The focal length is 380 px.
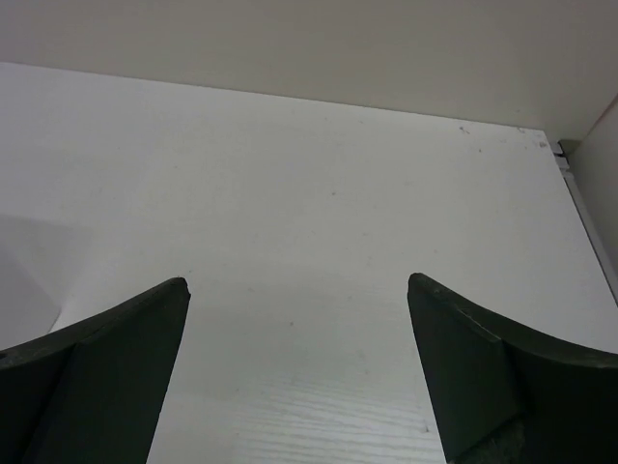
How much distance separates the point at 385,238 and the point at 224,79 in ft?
1.022

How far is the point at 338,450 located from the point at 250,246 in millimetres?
183

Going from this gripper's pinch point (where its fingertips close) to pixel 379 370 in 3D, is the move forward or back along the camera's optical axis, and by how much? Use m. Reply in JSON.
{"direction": "forward", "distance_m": 0.140}

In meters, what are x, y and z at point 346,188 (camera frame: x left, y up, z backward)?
(-0.038, 0.049, -0.409)

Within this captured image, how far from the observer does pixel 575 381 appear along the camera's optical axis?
5.5cm

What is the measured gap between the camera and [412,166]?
1.438ft

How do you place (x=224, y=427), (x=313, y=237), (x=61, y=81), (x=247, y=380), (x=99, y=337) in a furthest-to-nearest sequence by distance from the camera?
(x=61, y=81)
(x=313, y=237)
(x=247, y=380)
(x=224, y=427)
(x=99, y=337)

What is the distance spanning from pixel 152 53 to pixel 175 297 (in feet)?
1.523

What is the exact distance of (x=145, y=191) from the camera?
15.38 inches

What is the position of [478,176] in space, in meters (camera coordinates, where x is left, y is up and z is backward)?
(-0.192, 0.067, -0.436)

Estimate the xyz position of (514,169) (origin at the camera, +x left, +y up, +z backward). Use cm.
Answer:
(-24.0, 7.7, -44.7)

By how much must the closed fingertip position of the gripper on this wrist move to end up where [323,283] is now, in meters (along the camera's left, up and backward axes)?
(-0.017, -0.024, -0.185)

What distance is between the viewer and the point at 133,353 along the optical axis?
104 millimetres

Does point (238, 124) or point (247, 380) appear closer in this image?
point (247, 380)

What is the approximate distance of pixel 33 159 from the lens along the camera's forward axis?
411 mm

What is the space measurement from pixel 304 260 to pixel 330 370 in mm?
102

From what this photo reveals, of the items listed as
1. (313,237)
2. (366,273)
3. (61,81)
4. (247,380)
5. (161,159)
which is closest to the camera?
(247,380)

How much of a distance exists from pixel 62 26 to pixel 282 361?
49.9cm

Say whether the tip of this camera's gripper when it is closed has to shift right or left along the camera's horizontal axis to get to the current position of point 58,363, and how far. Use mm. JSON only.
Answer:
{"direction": "left", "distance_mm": 44}

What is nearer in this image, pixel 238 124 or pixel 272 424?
pixel 272 424

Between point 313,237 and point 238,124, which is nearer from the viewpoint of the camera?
point 313,237

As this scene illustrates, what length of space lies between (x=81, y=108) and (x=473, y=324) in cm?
53.1

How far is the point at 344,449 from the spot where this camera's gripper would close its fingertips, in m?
0.166

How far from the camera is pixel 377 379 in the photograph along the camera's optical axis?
28.5 cm

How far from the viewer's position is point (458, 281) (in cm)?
34.3

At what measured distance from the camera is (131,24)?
18.21 inches

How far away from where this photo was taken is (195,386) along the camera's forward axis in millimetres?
275
